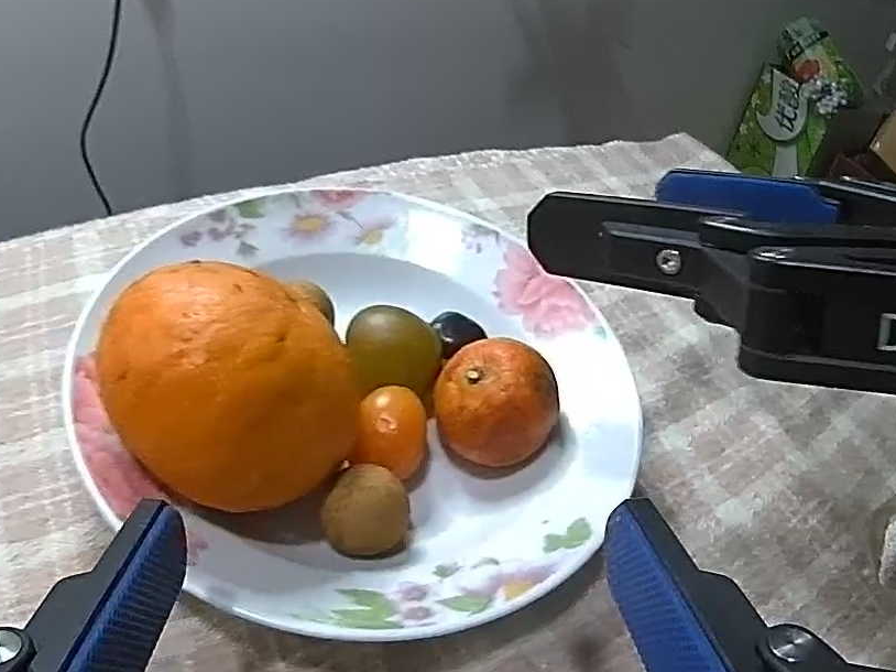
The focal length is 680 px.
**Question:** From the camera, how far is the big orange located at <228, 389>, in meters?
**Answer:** around 0.146 m

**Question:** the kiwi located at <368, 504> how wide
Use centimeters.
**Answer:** around 2.3 cm

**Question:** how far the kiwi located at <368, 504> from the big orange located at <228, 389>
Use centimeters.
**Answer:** around 5.2 cm

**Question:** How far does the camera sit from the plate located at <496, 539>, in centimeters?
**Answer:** around 18.1 cm

